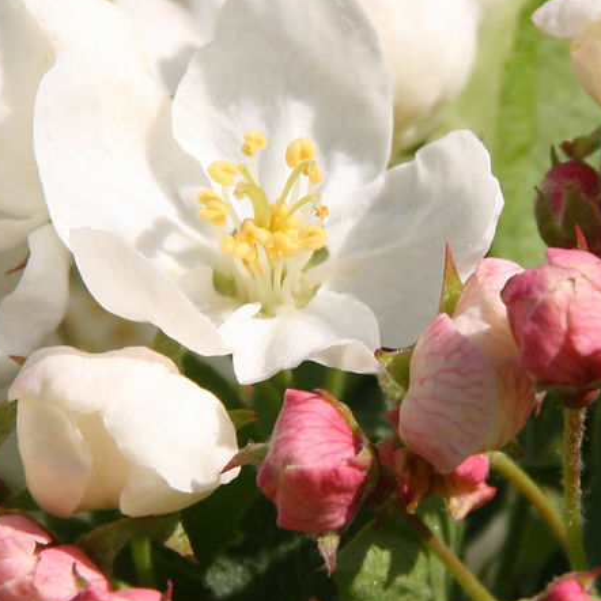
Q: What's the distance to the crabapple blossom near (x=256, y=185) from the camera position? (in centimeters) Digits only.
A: 22.2
